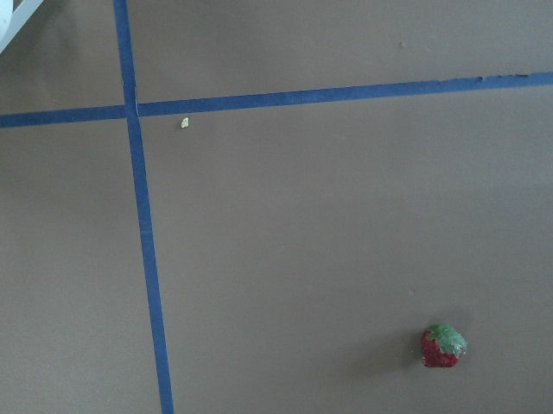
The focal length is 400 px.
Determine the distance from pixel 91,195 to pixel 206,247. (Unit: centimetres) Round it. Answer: Approximately 10 cm.
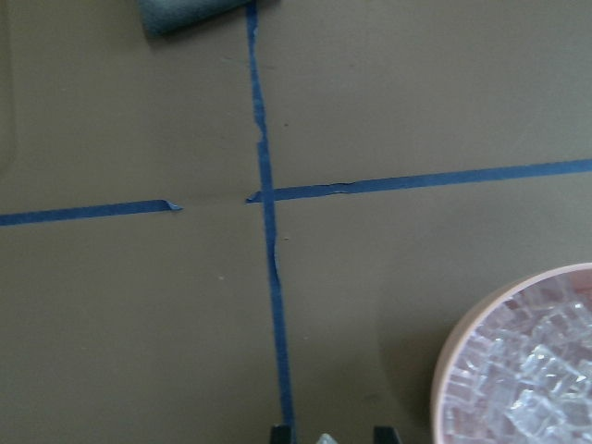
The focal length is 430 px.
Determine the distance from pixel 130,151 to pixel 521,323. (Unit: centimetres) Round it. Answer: Approximately 33 cm.
